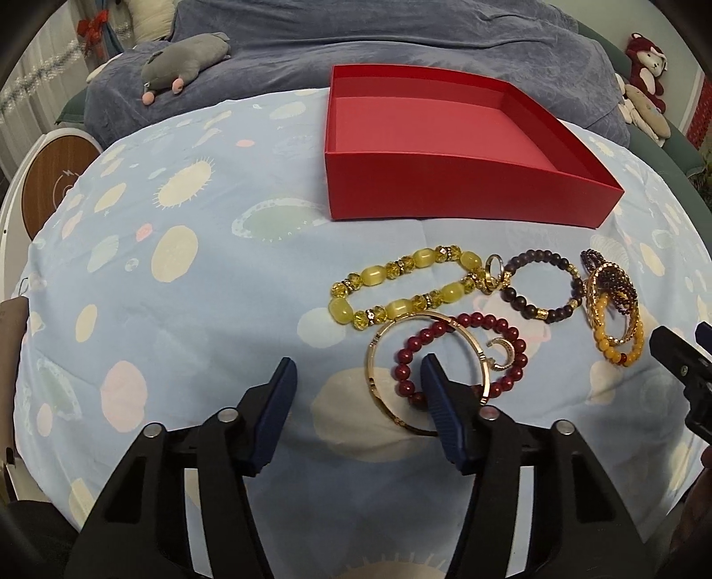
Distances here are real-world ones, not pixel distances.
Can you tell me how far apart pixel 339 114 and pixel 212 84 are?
723 millimetres

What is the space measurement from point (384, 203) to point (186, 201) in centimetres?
16.6

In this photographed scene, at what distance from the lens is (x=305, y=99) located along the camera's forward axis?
29.5 centimetres

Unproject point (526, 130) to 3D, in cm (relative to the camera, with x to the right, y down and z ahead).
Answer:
(21.2, -19.8, 25.1)

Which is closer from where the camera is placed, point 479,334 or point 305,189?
point 479,334

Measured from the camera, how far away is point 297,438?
0.106 metres

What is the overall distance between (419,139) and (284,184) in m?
0.134

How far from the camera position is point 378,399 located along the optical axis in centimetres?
11.6

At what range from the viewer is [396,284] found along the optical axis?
0.148m

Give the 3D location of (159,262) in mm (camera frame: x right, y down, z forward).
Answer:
(-141, -19, 159)

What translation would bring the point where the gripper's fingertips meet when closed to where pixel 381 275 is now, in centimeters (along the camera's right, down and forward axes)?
(1.3, -4.2, 1.4)

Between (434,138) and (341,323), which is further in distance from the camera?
(434,138)

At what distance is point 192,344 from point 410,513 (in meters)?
0.138

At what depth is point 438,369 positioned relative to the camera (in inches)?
4.10

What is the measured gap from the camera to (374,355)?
127mm

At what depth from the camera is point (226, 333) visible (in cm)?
13.3

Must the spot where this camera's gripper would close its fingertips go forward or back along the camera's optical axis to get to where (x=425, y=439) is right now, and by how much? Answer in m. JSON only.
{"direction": "back", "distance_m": 0.025}

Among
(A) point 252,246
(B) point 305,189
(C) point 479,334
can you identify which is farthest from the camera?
(B) point 305,189

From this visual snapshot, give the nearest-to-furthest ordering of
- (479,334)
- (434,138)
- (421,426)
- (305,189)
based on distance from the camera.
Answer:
(421,426), (479,334), (305,189), (434,138)

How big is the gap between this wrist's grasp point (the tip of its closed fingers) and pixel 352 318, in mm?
21

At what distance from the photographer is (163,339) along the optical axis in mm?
130

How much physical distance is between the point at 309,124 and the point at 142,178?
0.674 ft

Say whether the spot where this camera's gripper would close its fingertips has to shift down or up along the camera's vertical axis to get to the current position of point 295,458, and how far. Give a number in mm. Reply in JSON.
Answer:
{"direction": "down", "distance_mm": 40}

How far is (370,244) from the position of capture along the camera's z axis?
160 mm

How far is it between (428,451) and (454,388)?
0.038 m

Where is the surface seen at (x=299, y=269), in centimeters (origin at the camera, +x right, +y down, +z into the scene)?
(-3.2, -1.2, 15.3)
